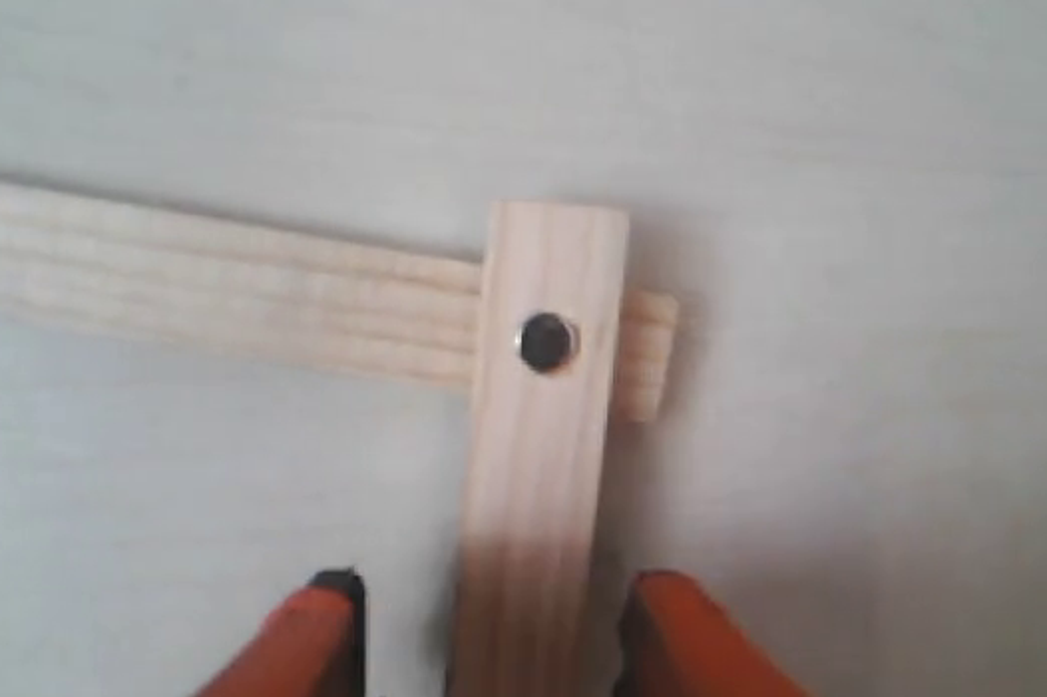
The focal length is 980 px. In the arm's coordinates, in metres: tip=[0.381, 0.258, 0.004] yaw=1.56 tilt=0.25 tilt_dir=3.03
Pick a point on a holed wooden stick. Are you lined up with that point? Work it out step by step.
Holed wooden stick: at (542, 524)
Going straight down, the gripper lands at: (504, 635)
Gap right in the image ≈ 0.004 m
Gap up in the image ≈ 0.014 m
Image right, in the arm's axes = (cos(yaw), sin(yaw)) = (cos(1.56), sin(1.56)) = (0.011, 1.000)
Image up, in the arm's axes = (-sin(yaw), cos(yaw)) = (-1.000, 0.011)
Move = gap right · image right + gap up · image up = 0.004 · (0.011, 1.000) + 0.014 · (-1.000, 0.011) = (-0.014, 0.004) m
New position = tip + move = (0.381, 0.258) + (-0.014, 0.004) = (0.367, 0.262) m
Distance to move = √((-0.014)² + 0.004²) = 0.015 m
Lined up (within 0.02 m)? 0.015 < 0.02, so yes
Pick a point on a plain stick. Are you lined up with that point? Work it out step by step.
Plain stick: at (176, 285)
Going straight down, the gripper lands at: (504, 635)
Gap right in the image ≈ -0.041 m
Gap up in the image ≈ 0.043 m
Image right, in the arm's axes = (cos(yaw), sin(yaw)) = (cos(1.56), sin(1.56)) = (0.011, 1.000)
Image up, in the arm's axes = (-sin(yaw), cos(yaw)) = (-1.000, 0.011)
Move = gap right · image right + gap up · image up = -0.041 · (0.011, 1.000) + 0.043 · (-1.000, 0.011) = (-0.043, -0.041) m
New position = tip + move = (0.381, 0.258) + (-0.043, -0.041) = (0.338, 0.217) m
Distance to move = √((-0.043)² + (-0.041)²) = 0.059 m
Lined up (within 0.02 m)? 0.059 ≥ 0.02, so no
